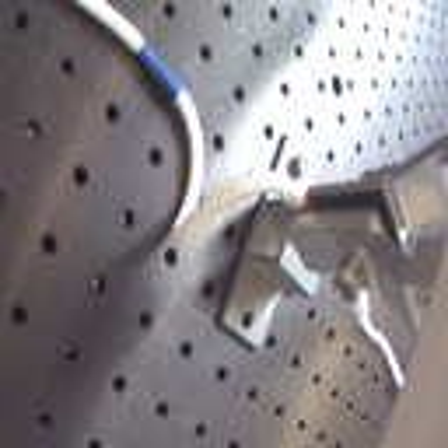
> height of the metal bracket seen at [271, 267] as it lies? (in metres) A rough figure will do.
About 0.03 m.
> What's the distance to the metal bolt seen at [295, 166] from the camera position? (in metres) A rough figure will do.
About 0.20 m.
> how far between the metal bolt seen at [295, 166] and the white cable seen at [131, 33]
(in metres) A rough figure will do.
About 0.11 m.
